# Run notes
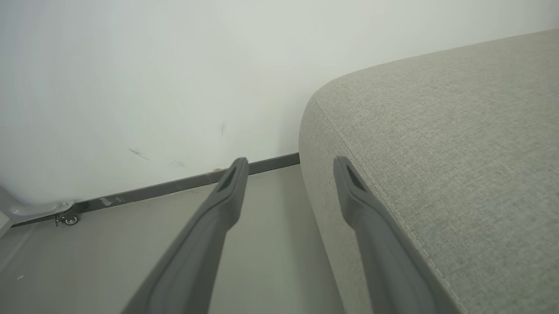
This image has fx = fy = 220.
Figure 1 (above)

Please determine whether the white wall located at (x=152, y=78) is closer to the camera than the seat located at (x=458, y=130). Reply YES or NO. NO
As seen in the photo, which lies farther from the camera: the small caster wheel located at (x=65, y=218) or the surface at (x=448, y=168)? The small caster wheel located at (x=65, y=218)
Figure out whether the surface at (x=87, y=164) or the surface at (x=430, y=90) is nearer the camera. The surface at (x=430, y=90)
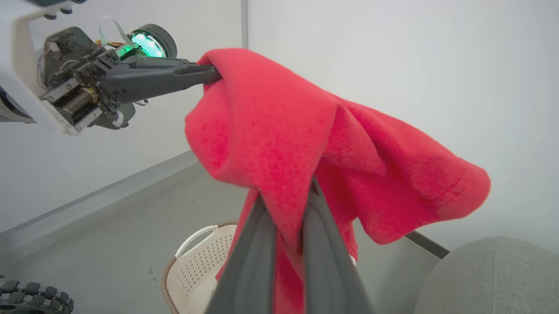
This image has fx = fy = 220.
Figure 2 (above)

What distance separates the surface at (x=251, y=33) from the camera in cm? 97.4 centimeters
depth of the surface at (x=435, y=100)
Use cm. 56.7 centimeters
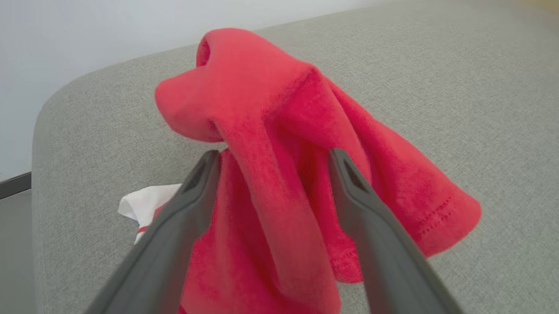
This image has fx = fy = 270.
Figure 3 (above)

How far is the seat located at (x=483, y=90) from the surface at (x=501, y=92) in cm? 2.1 centimeters
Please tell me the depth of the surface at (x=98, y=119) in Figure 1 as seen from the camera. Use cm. 59.1 centimeters
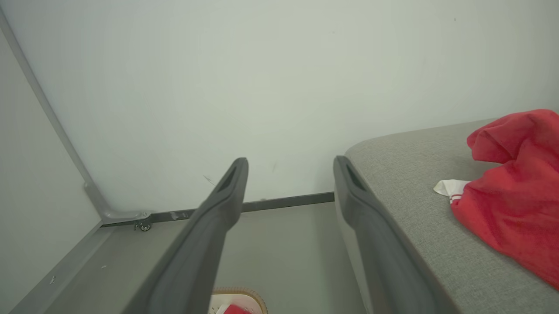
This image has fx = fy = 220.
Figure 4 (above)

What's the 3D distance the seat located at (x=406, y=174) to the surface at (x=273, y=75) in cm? 50.6 centimeters
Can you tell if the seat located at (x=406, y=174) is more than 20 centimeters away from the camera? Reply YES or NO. YES
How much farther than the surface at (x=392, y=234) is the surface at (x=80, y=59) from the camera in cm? 62.7 centimeters
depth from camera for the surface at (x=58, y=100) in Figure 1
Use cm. 54.5 centimeters
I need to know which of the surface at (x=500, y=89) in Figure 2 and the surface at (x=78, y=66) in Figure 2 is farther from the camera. The surface at (x=500, y=89) in Figure 2
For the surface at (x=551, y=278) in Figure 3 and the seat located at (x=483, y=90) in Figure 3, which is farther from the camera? The seat located at (x=483, y=90) in Figure 3
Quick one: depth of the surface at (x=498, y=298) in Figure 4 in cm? 20.7 centimeters
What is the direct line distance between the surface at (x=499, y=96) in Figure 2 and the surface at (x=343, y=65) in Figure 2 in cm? 41.8 centimeters
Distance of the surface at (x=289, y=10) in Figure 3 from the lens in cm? 67.5 centimeters
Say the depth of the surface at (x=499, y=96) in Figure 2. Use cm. 47.1 centimeters
